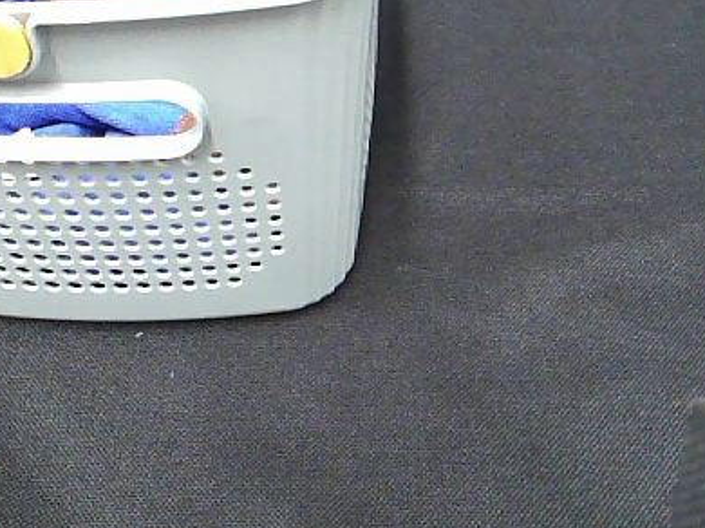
The 3D distance between the grey basket at pixel (x=291, y=185) and the surface at (x=416, y=66) comes to 22.3 cm.
Of the grey basket at pixel (x=291, y=185) and the surface at (x=610, y=131), the shallower in depth is the grey basket at pixel (x=291, y=185).
The range from the camera to the surface at (x=451, y=311) is 43.8 cm.
Looking through the camera, the surface at (x=8, y=212) is about 35.8 cm away.
